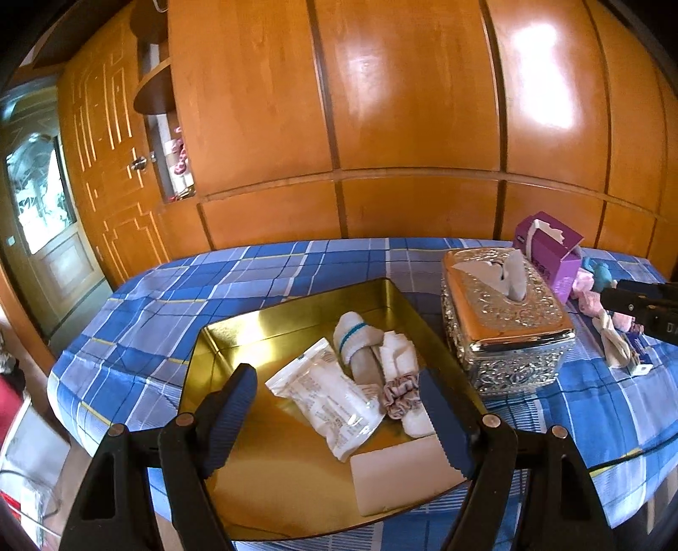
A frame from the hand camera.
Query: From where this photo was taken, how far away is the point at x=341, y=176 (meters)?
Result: 0.536 m
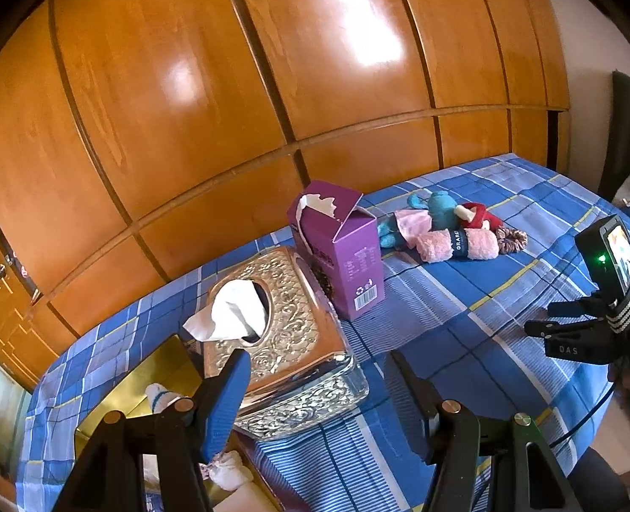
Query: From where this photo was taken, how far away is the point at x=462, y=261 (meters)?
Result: 0.346 m
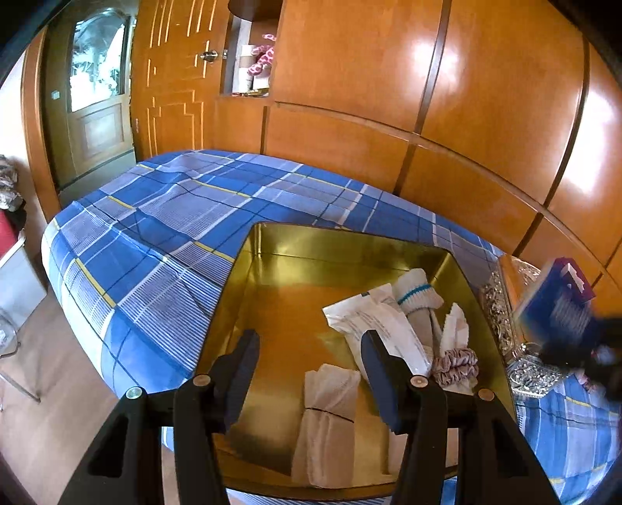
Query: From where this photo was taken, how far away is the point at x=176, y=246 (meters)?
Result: 0.307 m
